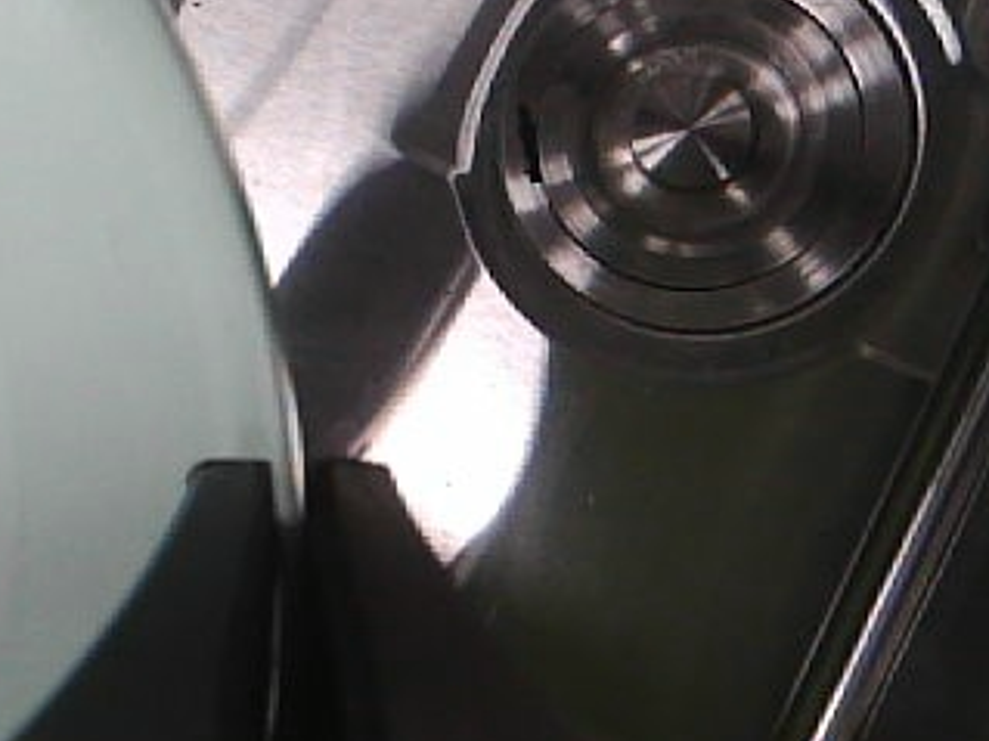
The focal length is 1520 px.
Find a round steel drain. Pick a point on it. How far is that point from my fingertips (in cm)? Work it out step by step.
Where the fingertips would meet: pixel (298, 571), depth: about 12.0 cm
Round steel drain: pixel (702, 128), depth: about 40.7 cm
Ahead = object depth - fingertip depth = 40.7 - 12.0 = 28.7 cm
Right of the fingertips: about 10.8 cm
Down from the fingertips: about -4.7 cm
Straight-line distance = sqrt(ahead^2 + right^2 + down^2) = sqrt(28.7^2 + 10.8^2 + (-4.7)^2) = 31.0 cm
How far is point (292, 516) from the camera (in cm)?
10.6
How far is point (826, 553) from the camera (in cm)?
37.8
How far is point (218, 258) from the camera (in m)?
0.12
